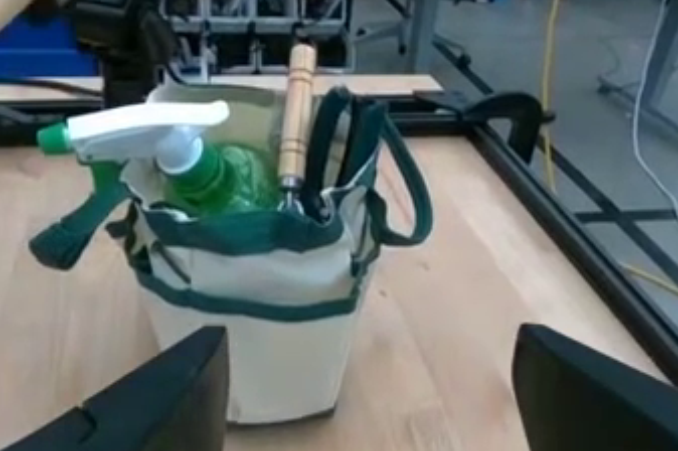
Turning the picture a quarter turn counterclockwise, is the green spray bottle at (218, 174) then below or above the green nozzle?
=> above
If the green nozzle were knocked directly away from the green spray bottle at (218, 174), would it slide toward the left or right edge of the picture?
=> left
